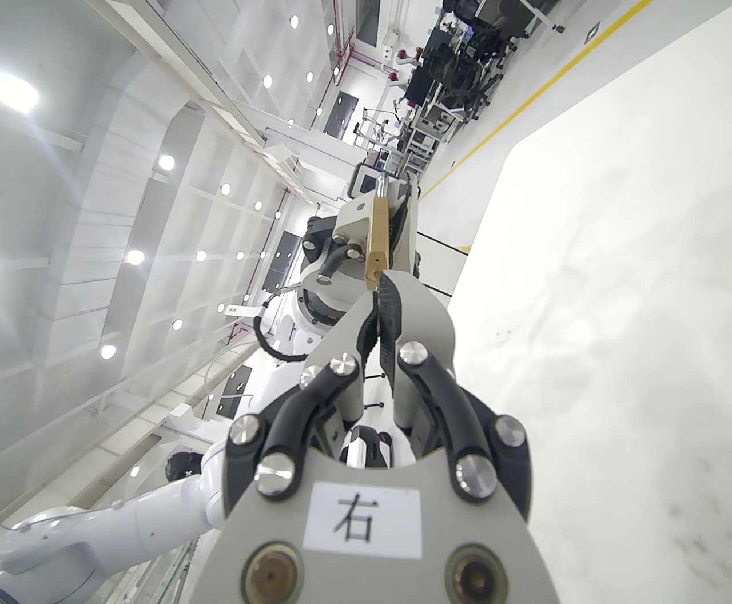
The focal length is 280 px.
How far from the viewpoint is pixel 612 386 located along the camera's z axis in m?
0.200

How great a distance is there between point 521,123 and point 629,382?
278.3 cm

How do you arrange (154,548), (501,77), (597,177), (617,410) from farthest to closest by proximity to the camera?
(501,77), (154,548), (597,177), (617,410)

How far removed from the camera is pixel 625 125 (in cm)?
26.7

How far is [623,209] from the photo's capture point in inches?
9.55

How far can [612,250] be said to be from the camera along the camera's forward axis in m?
0.242

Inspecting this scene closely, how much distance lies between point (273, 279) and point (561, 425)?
6.871m

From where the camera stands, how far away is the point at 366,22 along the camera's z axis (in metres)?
5.781

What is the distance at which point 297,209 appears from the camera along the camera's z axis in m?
6.667

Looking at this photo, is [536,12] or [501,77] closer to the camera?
[536,12]

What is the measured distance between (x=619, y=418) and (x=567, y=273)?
0.154 m

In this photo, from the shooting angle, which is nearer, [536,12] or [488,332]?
[488,332]

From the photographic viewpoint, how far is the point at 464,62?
349.0 cm

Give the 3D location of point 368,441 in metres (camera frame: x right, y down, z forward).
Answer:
(0.017, 1.347, 2.299)

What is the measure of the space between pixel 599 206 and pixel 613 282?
0.096 metres

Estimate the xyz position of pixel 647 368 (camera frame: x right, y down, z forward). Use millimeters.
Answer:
(200, 59, 180)

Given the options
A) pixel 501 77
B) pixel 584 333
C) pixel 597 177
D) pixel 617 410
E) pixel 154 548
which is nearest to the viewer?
pixel 617 410

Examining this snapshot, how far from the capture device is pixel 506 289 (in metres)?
0.386

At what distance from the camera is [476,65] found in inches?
137.75

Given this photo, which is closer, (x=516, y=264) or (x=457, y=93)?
(x=516, y=264)

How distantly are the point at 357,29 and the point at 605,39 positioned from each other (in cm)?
645.7

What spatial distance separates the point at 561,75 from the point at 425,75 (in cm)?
275.6

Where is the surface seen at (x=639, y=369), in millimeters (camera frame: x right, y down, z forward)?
(199, 62, 185)
